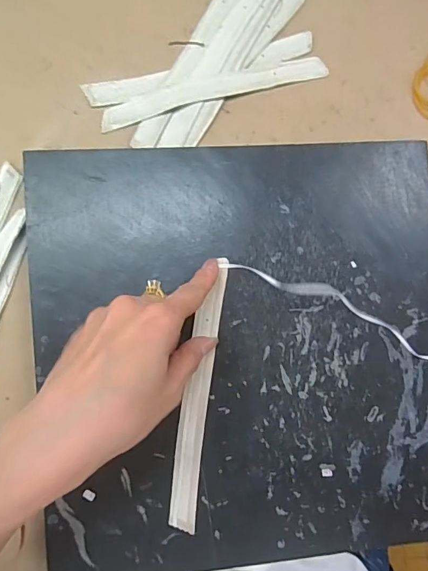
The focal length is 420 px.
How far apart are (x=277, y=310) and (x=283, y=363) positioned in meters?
0.04

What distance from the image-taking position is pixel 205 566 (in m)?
0.29

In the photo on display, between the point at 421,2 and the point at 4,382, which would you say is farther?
the point at 421,2

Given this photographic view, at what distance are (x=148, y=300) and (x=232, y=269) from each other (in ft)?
0.27

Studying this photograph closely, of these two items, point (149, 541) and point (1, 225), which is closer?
point (149, 541)

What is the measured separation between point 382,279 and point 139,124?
22.6 cm

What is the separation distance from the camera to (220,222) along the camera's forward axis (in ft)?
1.03

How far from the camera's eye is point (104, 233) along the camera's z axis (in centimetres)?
31.0

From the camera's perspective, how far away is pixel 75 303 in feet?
1.00

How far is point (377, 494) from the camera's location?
297 millimetres

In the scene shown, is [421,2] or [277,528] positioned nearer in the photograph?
[277,528]

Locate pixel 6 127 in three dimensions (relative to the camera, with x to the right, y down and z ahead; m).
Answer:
(-0.159, -0.121, 0.338)

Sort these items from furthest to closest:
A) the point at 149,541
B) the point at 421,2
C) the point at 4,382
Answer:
the point at 421,2, the point at 4,382, the point at 149,541

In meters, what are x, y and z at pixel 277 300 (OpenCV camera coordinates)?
(0.048, 0.012, 0.309)

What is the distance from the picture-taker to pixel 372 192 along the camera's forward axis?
12.54 inches

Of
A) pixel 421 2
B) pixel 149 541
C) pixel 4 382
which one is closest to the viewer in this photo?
pixel 149 541

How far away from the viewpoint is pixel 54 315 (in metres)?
0.30

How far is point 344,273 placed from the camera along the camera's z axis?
0.31m

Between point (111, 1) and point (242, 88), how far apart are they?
0.12m

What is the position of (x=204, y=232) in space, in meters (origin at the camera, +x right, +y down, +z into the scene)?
(-0.006, -0.039, 0.313)

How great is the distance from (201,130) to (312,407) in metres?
0.23

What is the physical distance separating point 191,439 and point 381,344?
157 millimetres

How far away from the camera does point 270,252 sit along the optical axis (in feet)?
1.02
